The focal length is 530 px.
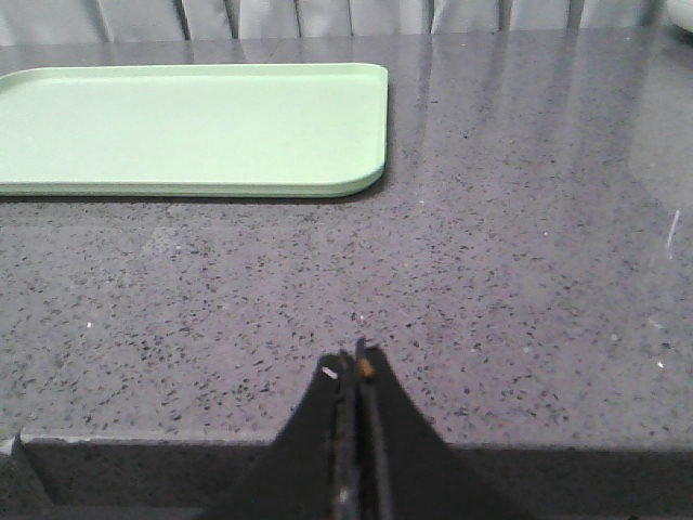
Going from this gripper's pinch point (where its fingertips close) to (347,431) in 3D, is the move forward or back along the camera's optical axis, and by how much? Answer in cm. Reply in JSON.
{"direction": "back", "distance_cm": 3.0}

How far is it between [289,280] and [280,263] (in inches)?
0.57

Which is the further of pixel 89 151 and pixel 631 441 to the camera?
pixel 89 151

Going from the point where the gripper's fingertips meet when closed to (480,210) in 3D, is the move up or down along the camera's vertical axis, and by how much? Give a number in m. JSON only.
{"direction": "up", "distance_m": 0.052}

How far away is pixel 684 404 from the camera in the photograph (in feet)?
0.589

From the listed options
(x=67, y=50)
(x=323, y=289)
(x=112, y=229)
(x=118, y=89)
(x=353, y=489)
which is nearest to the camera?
(x=353, y=489)

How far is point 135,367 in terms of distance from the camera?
0.204 meters

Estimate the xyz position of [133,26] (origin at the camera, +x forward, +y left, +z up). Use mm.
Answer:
(714, 278, 293)

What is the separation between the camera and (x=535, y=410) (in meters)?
0.180

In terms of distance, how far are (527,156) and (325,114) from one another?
16.5 cm

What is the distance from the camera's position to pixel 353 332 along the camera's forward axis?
0.708ft

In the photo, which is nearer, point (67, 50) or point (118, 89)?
point (118, 89)

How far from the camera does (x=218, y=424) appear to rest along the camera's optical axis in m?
0.180

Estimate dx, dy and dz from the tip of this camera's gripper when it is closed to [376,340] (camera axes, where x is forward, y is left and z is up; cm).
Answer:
(9.4, -1.0, -0.5)

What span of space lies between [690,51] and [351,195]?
475 millimetres

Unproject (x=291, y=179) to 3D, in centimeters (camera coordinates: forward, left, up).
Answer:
(33.4, 3.2, 4.3)

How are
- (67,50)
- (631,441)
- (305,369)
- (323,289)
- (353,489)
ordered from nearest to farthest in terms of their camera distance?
(353,489), (631,441), (305,369), (323,289), (67,50)

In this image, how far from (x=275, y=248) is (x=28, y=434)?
0.431 ft

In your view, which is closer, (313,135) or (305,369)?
(305,369)

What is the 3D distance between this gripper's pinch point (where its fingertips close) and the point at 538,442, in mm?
84

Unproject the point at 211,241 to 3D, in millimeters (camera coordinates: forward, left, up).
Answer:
(280, 69, 3)

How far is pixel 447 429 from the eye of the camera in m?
0.175

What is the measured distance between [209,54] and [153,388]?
53.5cm

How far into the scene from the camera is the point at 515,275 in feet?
0.800

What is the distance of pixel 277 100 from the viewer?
0.467 meters

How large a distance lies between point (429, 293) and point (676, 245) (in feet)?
0.415

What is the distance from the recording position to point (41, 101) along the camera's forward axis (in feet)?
1.601
